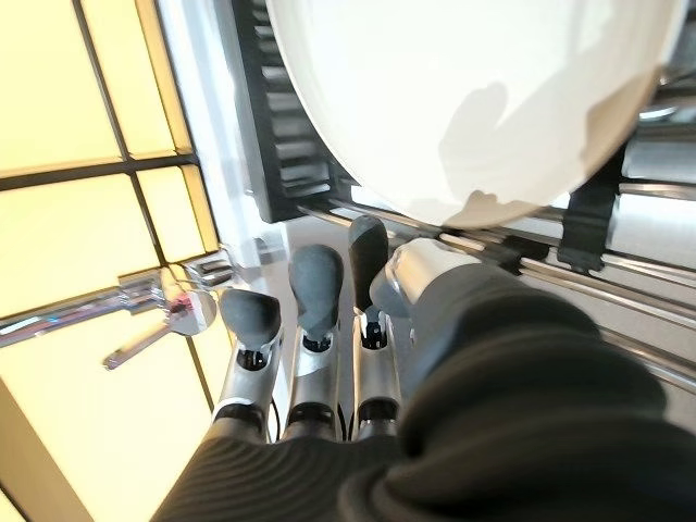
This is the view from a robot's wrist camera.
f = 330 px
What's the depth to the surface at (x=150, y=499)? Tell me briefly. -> The surface at (x=150, y=499) sits 43.6 centimeters from the camera.
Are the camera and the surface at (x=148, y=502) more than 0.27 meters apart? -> Yep
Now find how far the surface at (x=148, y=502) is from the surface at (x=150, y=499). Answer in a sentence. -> The segment joining the surface at (x=150, y=499) and the surface at (x=148, y=502) has a length of 0.5 centimeters.
